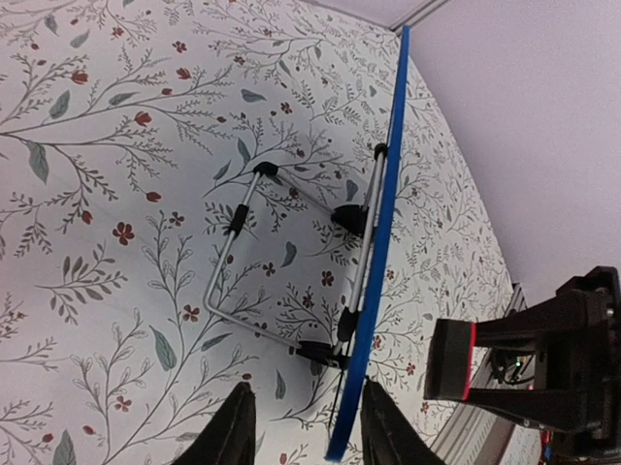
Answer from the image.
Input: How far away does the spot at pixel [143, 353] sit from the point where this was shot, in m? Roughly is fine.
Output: Along the camera's viewing axis, the spot at pixel [143, 353] is 0.20 metres out.
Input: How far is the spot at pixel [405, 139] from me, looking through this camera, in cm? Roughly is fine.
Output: From where the picture was taken, the spot at pixel [405, 139] is about 53 centimetres away.
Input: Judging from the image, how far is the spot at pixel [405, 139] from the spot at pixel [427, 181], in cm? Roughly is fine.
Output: The distance separating the spot at pixel [405, 139] and the spot at pixel [427, 181] is roughly 8 centimetres.
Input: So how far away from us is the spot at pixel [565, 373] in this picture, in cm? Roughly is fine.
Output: Along the camera's viewing axis, the spot at pixel [565, 373] is 13 centimetres out.
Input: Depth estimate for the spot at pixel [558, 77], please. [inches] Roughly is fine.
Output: From where the picture was taken, the spot at pixel [558, 77] is about 21 inches away.
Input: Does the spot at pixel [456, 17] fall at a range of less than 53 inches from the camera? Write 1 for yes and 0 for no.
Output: 1
